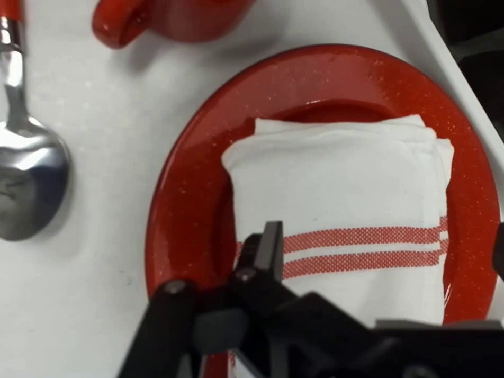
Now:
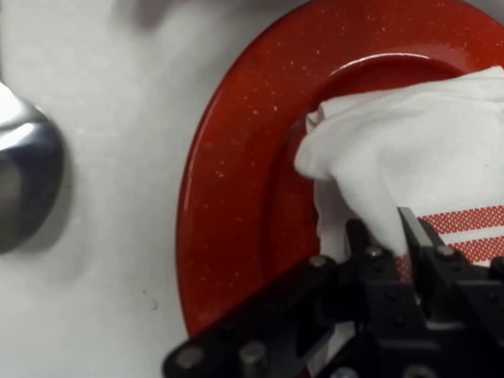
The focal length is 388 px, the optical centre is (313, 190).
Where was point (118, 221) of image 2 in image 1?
[106, 217]
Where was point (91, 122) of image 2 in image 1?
[90, 143]
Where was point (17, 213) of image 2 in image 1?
[33, 211]
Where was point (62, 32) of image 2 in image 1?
[72, 74]
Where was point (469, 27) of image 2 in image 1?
[402, 80]
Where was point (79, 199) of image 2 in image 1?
[78, 200]
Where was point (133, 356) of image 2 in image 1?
[110, 317]
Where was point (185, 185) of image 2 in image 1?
[156, 197]
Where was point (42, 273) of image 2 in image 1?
[48, 252]
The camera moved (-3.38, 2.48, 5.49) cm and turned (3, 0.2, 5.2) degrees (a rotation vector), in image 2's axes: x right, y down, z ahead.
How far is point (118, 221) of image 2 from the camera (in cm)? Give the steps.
Match in image 1: (106, 217)
Lens distortion: small
With the camera's turn undone = (106, 217) rotated by (-3, -0.2, -5.2) degrees = (107, 256)
Shift in y = 256 − 221 = 35 px
Pixels from centre = 256 − 190 = 66 px
Depth = (focal length × move down − pixels from centre × move ahead) / shift = (388 × 2.48 − 66 × 5.49) / 35 = (962.24 − 362.34) / 35 = 599.9 / 35 = 17.1 cm
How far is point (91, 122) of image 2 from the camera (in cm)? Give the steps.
Match in image 1: (90, 143)
Lens distortion: small
With the camera's turn undone = (90, 143) rotated by (-3, -0.2, -5.2) degrees = (87, 184)
Shift in y = 184 − 122 = 62 px
Pixels from centre = 184 − 190 = -6 px
Depth = (focal length × move down − pixels from centre × move ahead) / shift = (388 × 2.48 − (-6) × 5.49) / 62 = (962.24 − (-32.94)) / 62 = 995.18 / 62 = 16.1 cm
